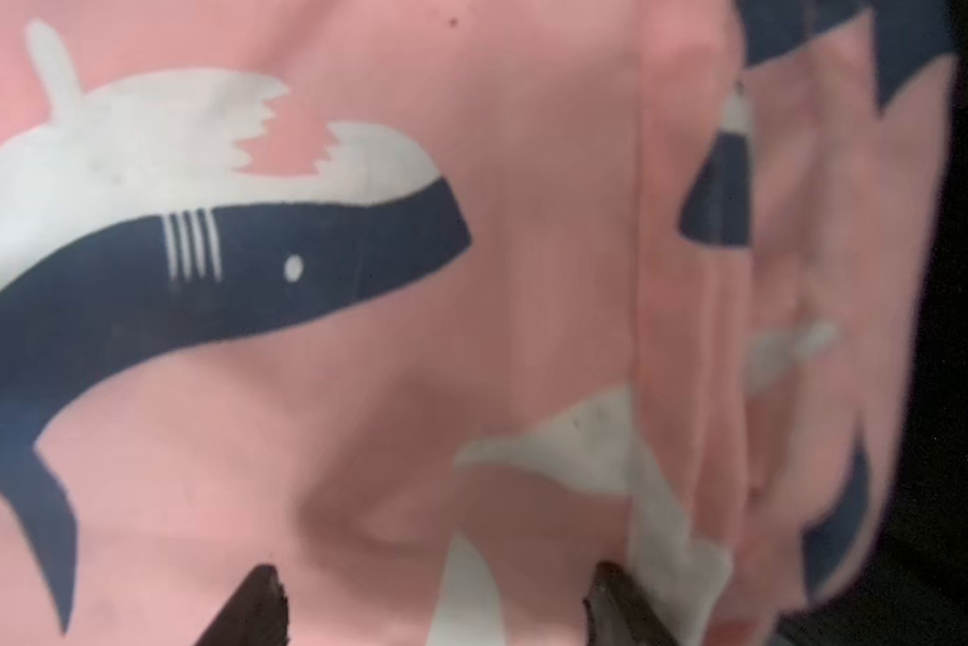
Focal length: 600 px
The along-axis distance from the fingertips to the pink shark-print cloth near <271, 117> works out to 3 centimetres.
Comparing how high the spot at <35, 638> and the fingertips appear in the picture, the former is lower.
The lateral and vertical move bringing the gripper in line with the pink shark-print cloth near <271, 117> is 2 centimetres left and 6 centimetres up.
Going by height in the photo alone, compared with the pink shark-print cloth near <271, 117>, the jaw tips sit lower.
